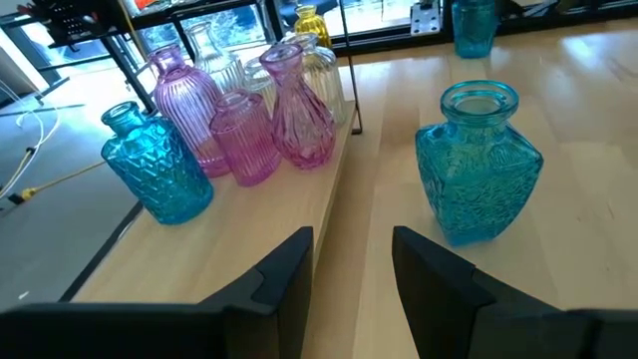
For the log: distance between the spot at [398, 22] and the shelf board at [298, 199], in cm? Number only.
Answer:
51.7
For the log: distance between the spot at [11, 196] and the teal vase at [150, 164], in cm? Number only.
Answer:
280.2
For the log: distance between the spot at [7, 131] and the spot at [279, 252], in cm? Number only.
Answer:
445.4
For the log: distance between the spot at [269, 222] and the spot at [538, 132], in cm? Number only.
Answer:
30.8
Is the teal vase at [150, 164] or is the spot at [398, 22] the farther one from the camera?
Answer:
spot at [398, 22]
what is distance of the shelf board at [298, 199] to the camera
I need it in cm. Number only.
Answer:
29.3
